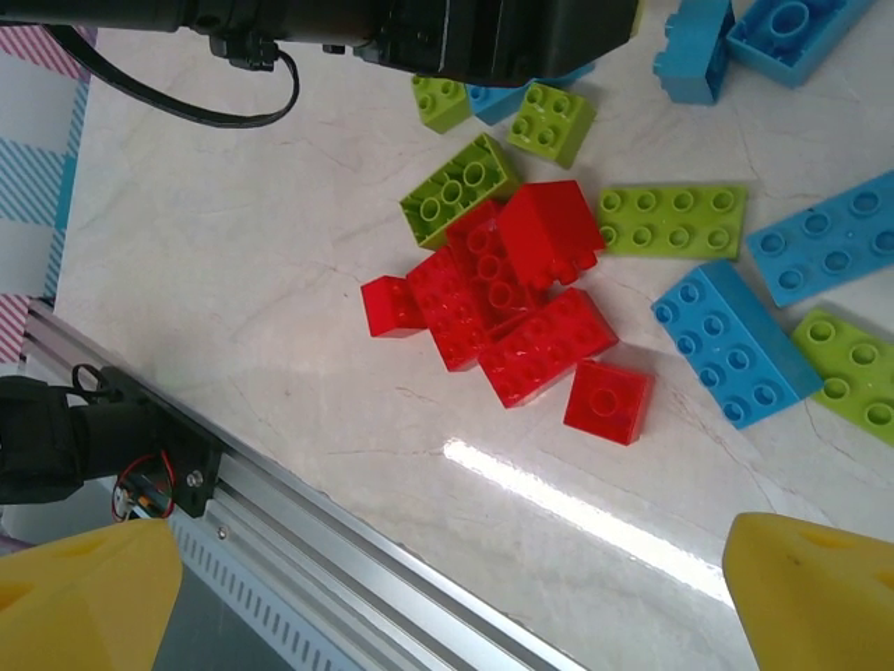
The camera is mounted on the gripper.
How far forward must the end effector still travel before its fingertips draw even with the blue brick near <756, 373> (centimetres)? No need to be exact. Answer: Close to 12 centimetres.
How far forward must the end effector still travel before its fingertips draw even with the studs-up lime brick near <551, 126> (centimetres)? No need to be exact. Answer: Close to 22 centimetres.
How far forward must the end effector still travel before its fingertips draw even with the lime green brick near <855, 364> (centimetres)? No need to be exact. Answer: Close to 11 centimetres.
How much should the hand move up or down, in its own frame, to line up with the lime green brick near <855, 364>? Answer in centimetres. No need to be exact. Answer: Shift 3 centimetres down.
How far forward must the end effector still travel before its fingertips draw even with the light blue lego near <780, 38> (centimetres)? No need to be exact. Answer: Close to 17 centimetres.
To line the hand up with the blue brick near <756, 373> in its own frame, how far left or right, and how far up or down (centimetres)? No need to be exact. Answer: You'd move 12 centimetres right and 3 centimetres down.
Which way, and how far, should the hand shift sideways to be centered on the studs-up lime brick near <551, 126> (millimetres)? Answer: I'd say 52 millimetres right.
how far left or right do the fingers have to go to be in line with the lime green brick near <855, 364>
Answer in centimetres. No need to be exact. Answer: Approximately 15 centimetres right.
